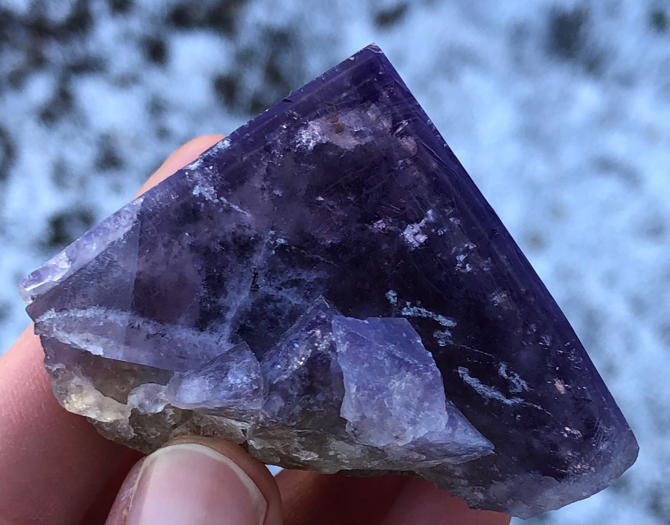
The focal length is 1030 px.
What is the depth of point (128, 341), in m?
0.116
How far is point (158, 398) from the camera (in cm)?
11.9
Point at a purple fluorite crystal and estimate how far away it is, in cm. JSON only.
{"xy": [331, 313], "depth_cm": 11.6}
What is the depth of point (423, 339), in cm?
11.7
